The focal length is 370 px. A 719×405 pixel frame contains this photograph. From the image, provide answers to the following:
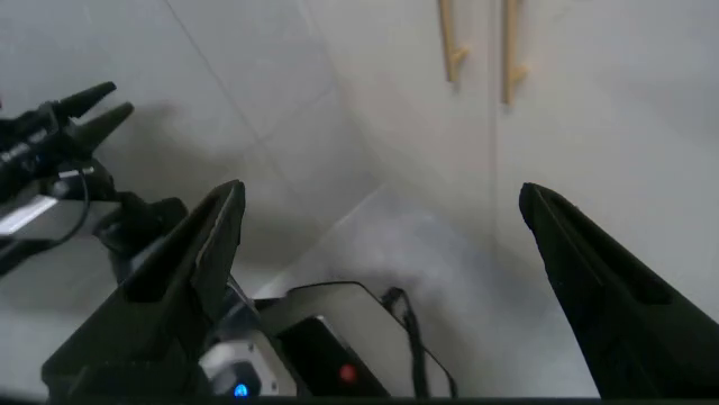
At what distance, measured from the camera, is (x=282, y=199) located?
2.997 feet

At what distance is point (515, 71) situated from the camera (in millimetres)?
382

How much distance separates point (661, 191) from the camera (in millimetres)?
341

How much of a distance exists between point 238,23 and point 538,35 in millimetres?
508

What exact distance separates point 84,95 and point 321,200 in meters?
0.567

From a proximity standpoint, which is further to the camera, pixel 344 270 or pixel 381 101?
pixel 344 270

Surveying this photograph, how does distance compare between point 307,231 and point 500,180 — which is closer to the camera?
point 500,180

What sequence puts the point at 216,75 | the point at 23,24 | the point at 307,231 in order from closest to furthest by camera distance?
the point at 23,24, the point at 216,75, the point at 307,231

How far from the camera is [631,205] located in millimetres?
376

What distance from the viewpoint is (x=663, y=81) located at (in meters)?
0.278

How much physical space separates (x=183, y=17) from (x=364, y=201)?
648 mm

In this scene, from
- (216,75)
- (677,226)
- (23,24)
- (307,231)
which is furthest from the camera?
(307,231)

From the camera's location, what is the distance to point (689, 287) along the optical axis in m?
0.389

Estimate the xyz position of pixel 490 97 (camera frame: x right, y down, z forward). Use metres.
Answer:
(0.158, -0.126, 0.440)

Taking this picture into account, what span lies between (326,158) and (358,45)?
361 mm

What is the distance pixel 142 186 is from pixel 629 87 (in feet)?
2.498

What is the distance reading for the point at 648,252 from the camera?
40.5cm

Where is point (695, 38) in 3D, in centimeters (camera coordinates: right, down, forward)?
(22.5, -10.9, 24.6)

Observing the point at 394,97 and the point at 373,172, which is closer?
the point at 394,97

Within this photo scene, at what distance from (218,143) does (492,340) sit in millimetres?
706

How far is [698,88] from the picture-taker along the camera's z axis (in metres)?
0.264

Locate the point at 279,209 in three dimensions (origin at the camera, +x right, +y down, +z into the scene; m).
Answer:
(-0.197, 0.017, 0.926)

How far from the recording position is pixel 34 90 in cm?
54.1
